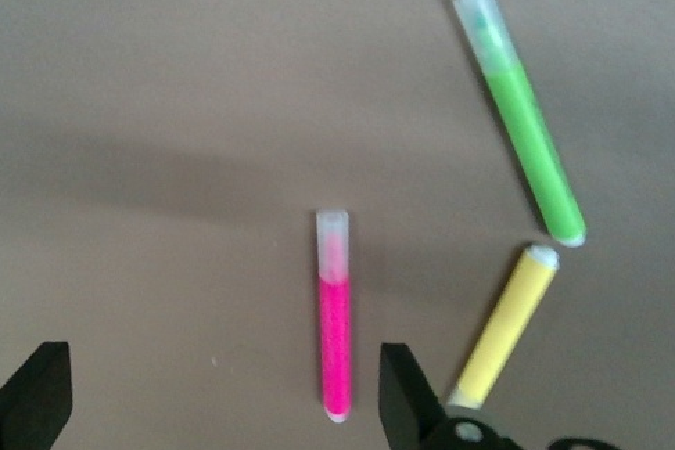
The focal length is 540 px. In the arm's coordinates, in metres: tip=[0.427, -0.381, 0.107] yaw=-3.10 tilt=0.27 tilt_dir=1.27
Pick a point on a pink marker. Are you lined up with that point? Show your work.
Pink marker: pixel (330, 220)
Going straight down, the gripper lands at: (259, 218)
Offset right in the picture ≈ 0.036 m
Offset up in the picture ≈ 0.002 m
Picture right, in the arm's axes = (cos(yaw), sin(yaw)) = (cos(-3.10), sin(-3.10)) = (-0.999, -0.042)
Picture up, in the arm's axes = (-sin(yaw), cos(yaw)) = (0.042, -0.999)
Move = offset right × picture right + offset up × picture up = 0.036 × (-0.999, -0.042) + 0.002 × (0.042, -0.999) = (-0.036, -0.004) m
Target = tip + move = (0.427, -0.381) + (-0.036, -0.004) = (0.391, -0.385) m
Length of the move = √((-0.036)² + (-0.004)²) = 0.036 m
Lined up (within 0.02 m)? 0.036 ≥ 0.02, so no
